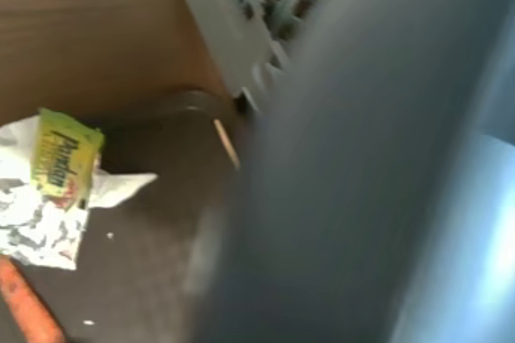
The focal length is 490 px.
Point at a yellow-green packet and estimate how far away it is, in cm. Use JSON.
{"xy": [69, 143], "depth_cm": 37.2}
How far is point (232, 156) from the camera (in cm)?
48.1
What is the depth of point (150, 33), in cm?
50.0
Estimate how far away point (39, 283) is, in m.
0.396
